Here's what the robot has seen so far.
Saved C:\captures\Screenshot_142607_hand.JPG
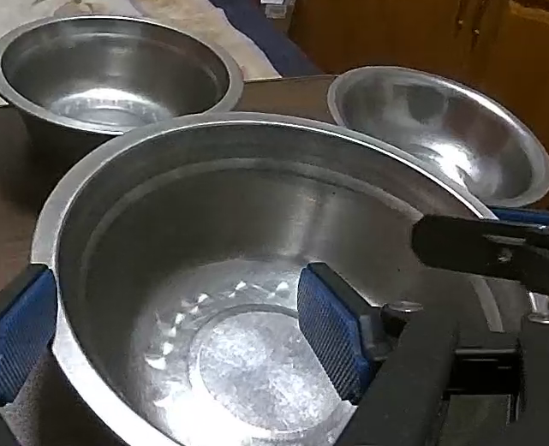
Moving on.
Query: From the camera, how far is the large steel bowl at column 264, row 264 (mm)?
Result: About 257 mm from the camera.
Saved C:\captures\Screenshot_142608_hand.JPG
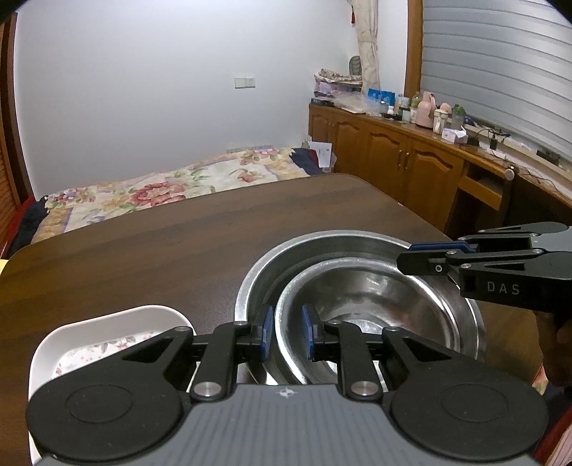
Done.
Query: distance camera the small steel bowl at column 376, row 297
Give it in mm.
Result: Approximately 211 mm.
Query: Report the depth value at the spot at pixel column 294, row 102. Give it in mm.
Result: That's 2120 mm.
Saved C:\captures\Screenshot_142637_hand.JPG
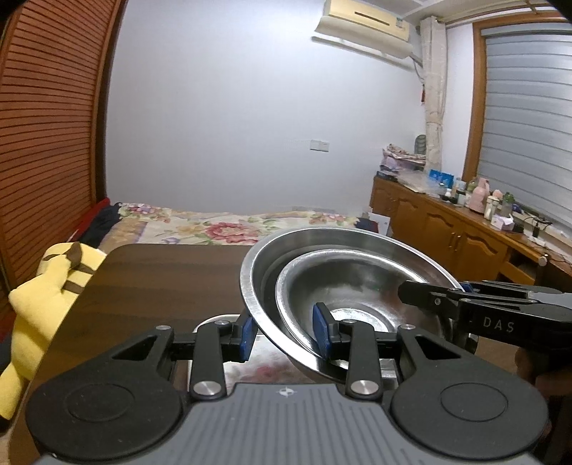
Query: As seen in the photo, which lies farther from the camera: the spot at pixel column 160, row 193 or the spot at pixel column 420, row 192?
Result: The spot at pixel column 160, row 193.
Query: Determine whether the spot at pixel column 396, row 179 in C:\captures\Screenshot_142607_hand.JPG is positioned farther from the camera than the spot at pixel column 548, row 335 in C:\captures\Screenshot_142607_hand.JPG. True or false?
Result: true
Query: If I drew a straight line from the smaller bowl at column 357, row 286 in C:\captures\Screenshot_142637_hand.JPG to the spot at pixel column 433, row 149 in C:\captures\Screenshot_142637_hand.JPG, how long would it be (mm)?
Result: Just about 2305 mm.
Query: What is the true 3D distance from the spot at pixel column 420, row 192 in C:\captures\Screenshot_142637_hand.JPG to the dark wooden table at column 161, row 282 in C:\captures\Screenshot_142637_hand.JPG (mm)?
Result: They're about 1937 mm apart.
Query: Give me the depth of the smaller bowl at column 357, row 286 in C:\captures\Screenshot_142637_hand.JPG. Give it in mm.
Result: Maybe 220 mm.
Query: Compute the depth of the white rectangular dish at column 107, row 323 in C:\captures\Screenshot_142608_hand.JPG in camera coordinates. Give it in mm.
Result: Looks like 169 mm.
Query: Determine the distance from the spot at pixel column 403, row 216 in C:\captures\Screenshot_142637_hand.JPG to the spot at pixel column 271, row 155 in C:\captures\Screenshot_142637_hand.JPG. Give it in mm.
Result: I'd say 1204 mm.
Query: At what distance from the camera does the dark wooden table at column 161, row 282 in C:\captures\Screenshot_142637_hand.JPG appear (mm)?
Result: Looks like 364 mm.
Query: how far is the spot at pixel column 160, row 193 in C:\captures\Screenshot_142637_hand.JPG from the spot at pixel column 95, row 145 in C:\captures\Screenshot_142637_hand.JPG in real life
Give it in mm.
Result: It's about 1112 mm.
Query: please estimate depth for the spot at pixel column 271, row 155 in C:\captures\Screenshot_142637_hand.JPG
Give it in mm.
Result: Close to 2212 mm.
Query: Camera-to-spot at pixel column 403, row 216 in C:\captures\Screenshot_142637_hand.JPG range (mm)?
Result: The spot at pixel column 403, row 216 in C:\captures\Screenshot_142637_hand.JPG sits about 2018 mm away.
